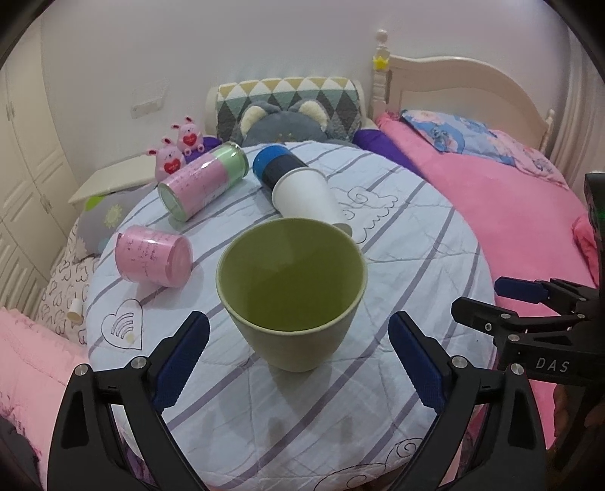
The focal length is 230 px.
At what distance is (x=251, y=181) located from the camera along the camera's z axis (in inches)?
14.38

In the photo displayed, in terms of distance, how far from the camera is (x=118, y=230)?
303mm

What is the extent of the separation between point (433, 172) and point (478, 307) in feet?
2.397

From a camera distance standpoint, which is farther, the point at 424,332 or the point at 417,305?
the point at 417,305

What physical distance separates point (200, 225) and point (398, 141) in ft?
2.986

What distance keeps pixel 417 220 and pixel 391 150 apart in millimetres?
615

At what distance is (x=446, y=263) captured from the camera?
0.233 metres

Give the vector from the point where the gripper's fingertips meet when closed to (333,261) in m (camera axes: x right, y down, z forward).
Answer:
(0.023, -0.026, 0.015)

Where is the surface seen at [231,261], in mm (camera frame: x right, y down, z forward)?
(-37, 7, 130)

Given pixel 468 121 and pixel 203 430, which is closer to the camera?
pixel 203 430

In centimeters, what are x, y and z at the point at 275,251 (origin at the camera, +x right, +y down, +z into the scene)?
(-1.4, 0.2, 15.2)

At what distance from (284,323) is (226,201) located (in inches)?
8.49

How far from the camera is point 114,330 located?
0.601ft

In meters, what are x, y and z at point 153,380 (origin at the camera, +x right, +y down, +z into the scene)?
(-0.049, 0.045, 0.058)

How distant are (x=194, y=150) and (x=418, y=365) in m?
0.963

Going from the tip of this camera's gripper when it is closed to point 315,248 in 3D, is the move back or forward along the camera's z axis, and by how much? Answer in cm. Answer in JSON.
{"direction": "forward", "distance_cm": 1.9}

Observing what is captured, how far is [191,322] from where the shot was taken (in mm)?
96

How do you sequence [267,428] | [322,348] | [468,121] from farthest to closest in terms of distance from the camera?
[468,121], [267,428], [322,348]

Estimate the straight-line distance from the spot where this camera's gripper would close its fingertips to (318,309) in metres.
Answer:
0.048

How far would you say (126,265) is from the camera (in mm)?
187

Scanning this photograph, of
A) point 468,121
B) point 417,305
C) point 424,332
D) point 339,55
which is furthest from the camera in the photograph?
point 468,121

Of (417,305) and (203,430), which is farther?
(417,305)

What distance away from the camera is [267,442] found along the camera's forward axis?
127mm

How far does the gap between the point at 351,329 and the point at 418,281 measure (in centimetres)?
9.1

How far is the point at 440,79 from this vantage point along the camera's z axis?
85.6 cm

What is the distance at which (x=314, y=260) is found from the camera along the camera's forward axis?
6.07 inches

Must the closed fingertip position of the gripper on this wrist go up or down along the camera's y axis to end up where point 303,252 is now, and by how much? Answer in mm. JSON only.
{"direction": "up", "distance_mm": 32}
